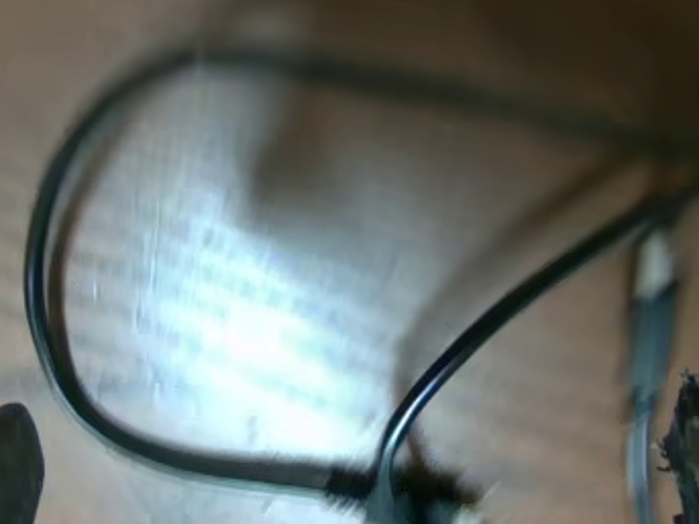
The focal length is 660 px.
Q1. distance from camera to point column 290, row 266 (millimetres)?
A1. Around 150mm

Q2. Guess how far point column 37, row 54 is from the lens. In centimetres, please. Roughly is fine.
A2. Around 14cm

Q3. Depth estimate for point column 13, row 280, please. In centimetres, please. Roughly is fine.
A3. Around 16cm

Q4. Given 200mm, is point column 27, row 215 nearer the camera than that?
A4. Yes

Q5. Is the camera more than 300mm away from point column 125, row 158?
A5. No

